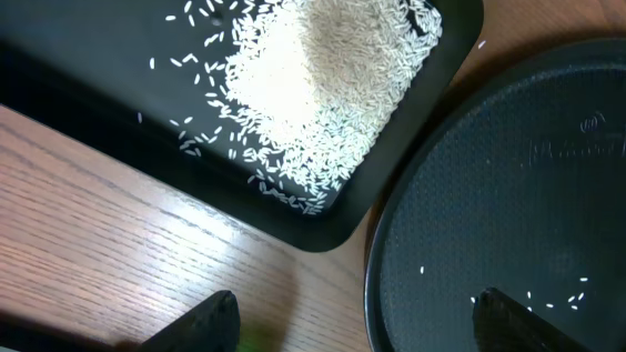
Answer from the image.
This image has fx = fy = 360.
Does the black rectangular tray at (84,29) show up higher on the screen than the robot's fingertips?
Yes.
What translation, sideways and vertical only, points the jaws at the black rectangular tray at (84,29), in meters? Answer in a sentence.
0.158 metres to the left and 0.060 metres up should do it.
